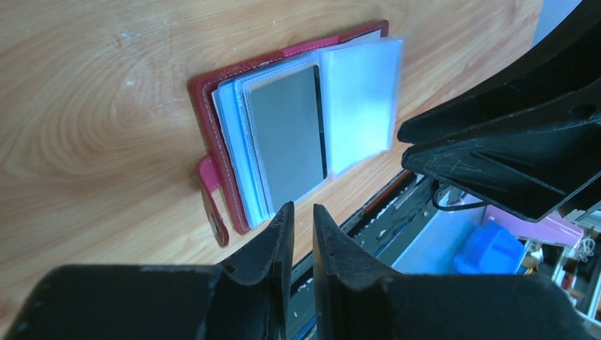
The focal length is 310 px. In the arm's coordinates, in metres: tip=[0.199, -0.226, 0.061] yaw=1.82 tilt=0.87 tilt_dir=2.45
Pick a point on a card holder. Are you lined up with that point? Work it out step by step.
Card holder: pixel (215, 170)
Where the gripper would land if lowered straight down: (248, 178)
Offset right in the picture ≈ -0.016 m
Offset up in the picture ≈ 0.008 m
Picture right, in the arm's axes = (cos(yaw), sin(yaw)) = (cos(1.82), sin(1.82)) = (-0.247, 0.969)
Picture up, in the arm's axes = (-sin(yaw), cos(yaw)) = (-0.969, -0.247)
Move = offset right × picture right + offset up × picture up = -0.016 × (-0.247, 0.969) + 0.008 × (-0.969, -0.247) = (-0.004, -0.017) m
New position = tip + move = (0.199, -0.226) + (-0.004, -0.017) = (0.195, -0.243) m
Distance to move = √((-0.004)² + (-0.017)²) = 0.017 m
Lined up (within 0.02 m)? 0.017 < 0.02, so yes
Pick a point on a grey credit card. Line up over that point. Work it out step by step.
Grey credit card: pixel (286, 99)
Where the gripper would land if lowered straight down: (248, 178)
Offset right in the picture ≈ 0.028 m
Offset up in the picture ≈ 0.044 m
Picture right, in the arm's axes = (cos(yaw), sin(yaw)) = (cos(1.82), sin(1.82)) = (-0.247, 0.969)
Picture up, in the arm's axes = (-sin(yaw), cos(yaw)) = (-0.969, -0.247)
Move = offset right × picture right + offset up × picture up = 0.028 × (-0.247, 0.969) + 0.044 × (-0.969, -0.247) = (-0.050, 0.016) m
New position = tip + move = (0.199, -0.226) + (-0.050, 0.016) = (0.149, -0.210) m
Distance to move = √((-0.050)² + 0.016²) = 0.052 m
Already lined up (within 0.02 m)? 0.052 ≥ 0.02, so no
